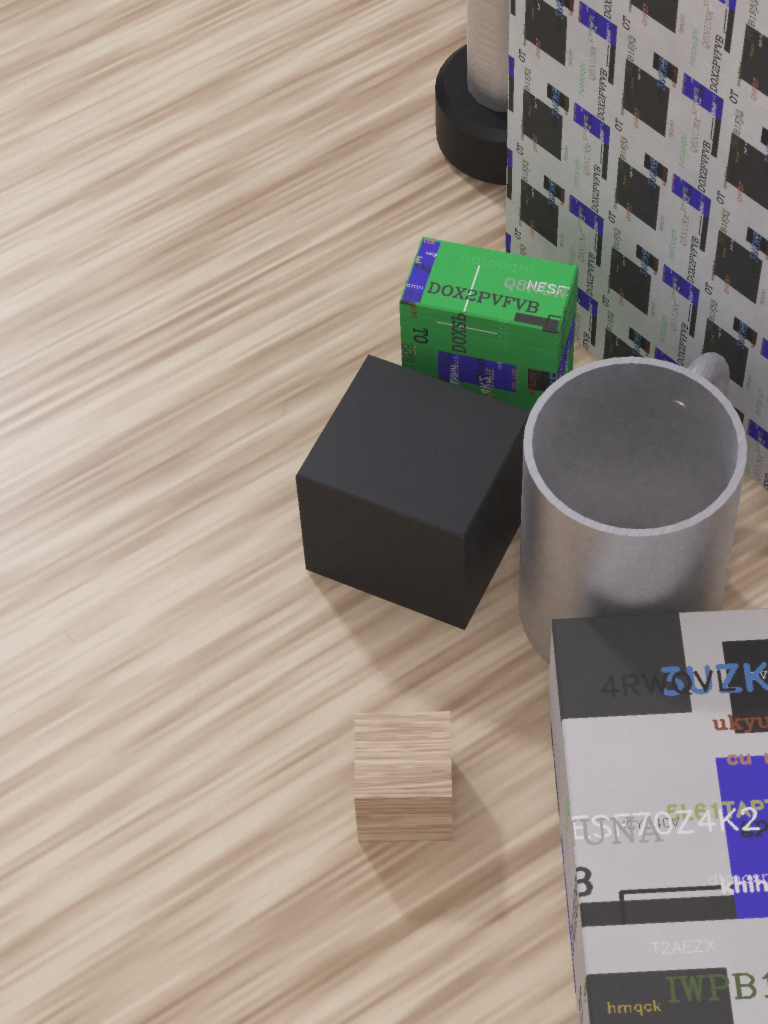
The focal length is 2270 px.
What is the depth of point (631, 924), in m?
0.752
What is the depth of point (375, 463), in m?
0.853
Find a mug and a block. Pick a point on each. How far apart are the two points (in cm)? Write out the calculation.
Mug: at (629, 476), depth ≈ 88.3 cm
Block: at (403, 776), depth ≈ 81.3 cm
Offset across the image ≈ 14.0 cm
Depth offset = 88.3 − 81.3 = 7.0 cm
Straight-line distance = √(offset across the image² + depth offset²) = √(14.0² + 7.0²) = 15.7 cm
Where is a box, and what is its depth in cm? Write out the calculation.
Pixel: (413, 491)
Edge pixels: (371, 594), (452, 384)
Size in pixels = √((452 − 371)² + (594 − 384)²) = 225 px
Real size ≈ 9.0 cm
Depth = focal length × real size ÷ size in pixels = 2270 × 9.0 ÷ 225 = 90.8 cm
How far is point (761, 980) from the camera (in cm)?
73.9
